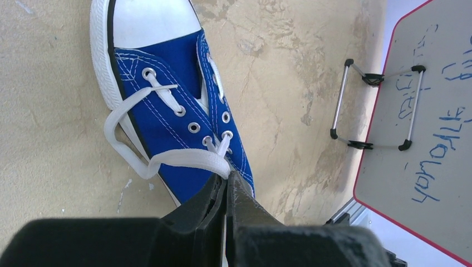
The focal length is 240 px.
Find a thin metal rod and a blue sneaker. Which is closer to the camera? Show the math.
Thin metal rod: pixel (346, 68), depth: about 46.4 cm
Blue sneaker: pixel (156, 72), depth: about 16.6 cm
Comparison: 16.6 < 46.4
Closer: blue sneaker
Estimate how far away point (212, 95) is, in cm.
18.9
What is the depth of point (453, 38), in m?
0.375
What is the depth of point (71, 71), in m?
0.167
